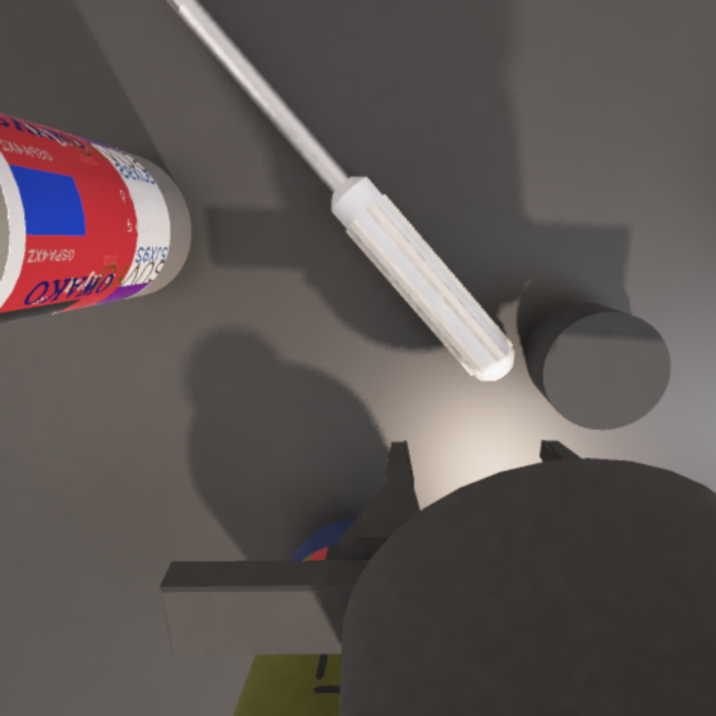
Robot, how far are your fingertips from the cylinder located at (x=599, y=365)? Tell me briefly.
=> Distance from the claw tips to the cylinder located at (x=599, y=365) is estimated at 4.7 centimeters.
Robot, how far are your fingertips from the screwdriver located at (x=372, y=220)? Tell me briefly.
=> Distance from the claw tips to the screwdriver located at (x=372, y=220) is estimated at 6.8 centimeters.
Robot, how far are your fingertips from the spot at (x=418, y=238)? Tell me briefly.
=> Distance from the claw tips to the spot at (x=418, y=238) is estimated at 6.3 centimeters.
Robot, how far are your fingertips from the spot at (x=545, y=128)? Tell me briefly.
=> Distance from the claw tips to the spot at (x=545, y=128) is estimated at 9.5 centimeters.
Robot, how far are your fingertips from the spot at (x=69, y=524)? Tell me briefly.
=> Distance from the claw tips to the spot at (x=69, y=524) is estimated at 16.2 centimeters.
